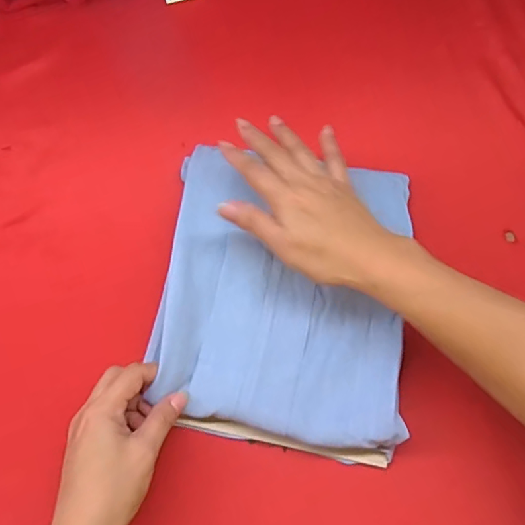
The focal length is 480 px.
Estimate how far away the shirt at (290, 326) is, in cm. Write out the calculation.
Endpoints: (350, 169), (350, 464)
Actual size ≈ 24.9 cm
Size in the image = 464 − 169 = 295 px
Distance = focal length × actual size / size in the image = 480 × 24.9 / 295 = 40.5 cm
